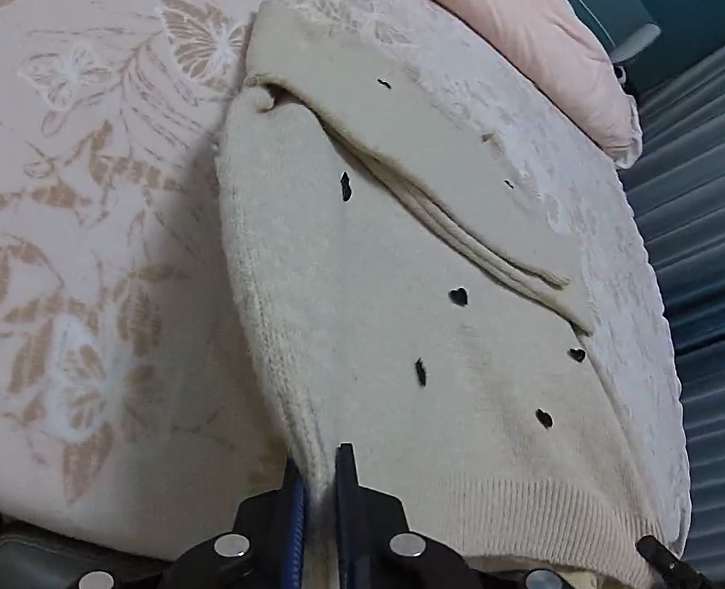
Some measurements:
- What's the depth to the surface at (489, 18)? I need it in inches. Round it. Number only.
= 37
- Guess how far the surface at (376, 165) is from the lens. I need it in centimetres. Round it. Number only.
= 37
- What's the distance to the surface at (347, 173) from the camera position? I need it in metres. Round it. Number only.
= 0.35
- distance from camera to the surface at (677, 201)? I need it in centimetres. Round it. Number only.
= 165
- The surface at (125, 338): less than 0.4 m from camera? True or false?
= True.
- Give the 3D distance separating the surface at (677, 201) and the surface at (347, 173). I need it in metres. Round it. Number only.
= 1.99
